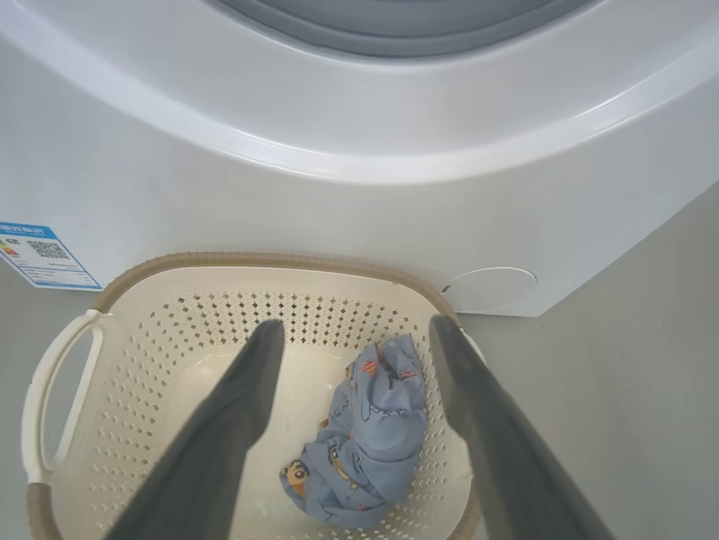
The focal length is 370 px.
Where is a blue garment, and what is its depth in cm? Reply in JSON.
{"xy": [371, 427], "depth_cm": 29.3}
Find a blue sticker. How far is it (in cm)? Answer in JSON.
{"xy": [34, 253], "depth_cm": 31.9}
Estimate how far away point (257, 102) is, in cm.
22.1
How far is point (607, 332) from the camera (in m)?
0.511
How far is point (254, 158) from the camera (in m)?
0.243
